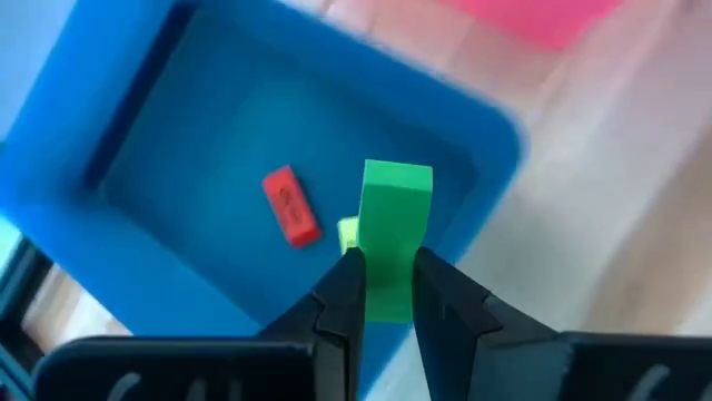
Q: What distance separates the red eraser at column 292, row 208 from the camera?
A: 228 mm
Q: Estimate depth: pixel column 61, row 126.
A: 236 mm
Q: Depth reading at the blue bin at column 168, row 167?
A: 263 mm
